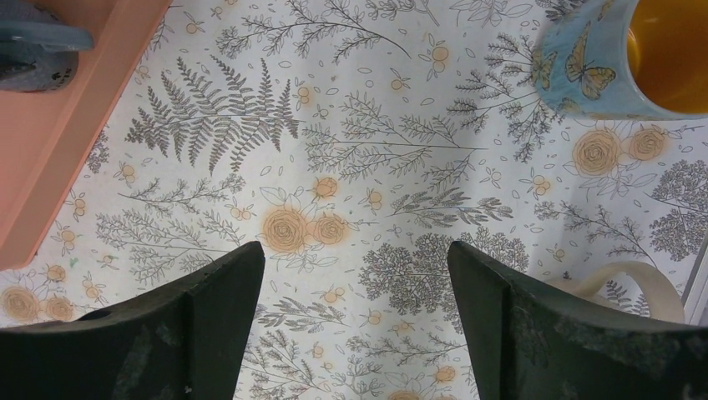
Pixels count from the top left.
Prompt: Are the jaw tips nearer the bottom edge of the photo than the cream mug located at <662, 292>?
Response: No.

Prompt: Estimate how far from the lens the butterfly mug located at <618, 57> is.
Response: It's 18.5 centimeters away.

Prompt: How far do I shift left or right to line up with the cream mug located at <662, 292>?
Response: Should be 18.1 centimeters right.

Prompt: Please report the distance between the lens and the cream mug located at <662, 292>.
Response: 21.1 centimeters or so.

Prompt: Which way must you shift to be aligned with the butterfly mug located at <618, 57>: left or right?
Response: From what I can see, right.

